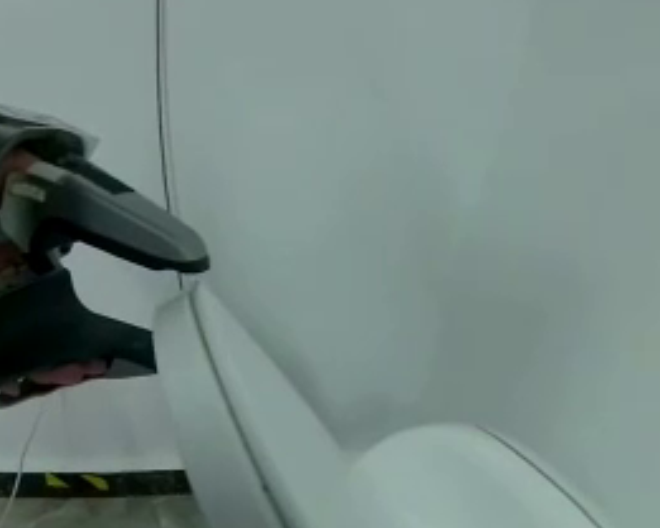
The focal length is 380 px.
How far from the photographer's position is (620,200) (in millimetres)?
565

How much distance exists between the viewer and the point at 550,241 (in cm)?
70.3

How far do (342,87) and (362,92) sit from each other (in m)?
0.043

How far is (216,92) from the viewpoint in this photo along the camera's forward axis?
75.3 cm

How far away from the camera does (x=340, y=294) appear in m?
0.929

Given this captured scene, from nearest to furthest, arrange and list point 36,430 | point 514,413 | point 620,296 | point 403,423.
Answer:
point 620,296
point 514,413
point 36,430
point 403,423

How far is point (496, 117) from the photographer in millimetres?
900

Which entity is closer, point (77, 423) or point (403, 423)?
point (77, 423)

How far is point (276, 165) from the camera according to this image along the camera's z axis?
81.7cm

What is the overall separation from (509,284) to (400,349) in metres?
0.365

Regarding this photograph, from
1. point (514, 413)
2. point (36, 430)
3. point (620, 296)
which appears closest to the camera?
point (620, 296)

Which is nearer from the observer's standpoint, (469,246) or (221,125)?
(221,125)

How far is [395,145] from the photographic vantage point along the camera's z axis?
86.6cm

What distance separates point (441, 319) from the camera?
1000 millimetres

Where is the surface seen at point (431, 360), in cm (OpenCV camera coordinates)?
(28.0, 25.6, 101.2)

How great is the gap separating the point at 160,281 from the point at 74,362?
677mm

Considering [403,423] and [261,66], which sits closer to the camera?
[261,66]

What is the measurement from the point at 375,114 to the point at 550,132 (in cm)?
35.9

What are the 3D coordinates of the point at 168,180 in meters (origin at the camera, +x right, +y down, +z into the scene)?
(-0.312, -0.173, 0.768)

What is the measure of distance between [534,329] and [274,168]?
613mm

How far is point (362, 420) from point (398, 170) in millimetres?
694

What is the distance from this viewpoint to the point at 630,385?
0.467 m

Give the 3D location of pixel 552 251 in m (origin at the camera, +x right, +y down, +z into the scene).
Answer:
(0.423, -0.048, 0.689)
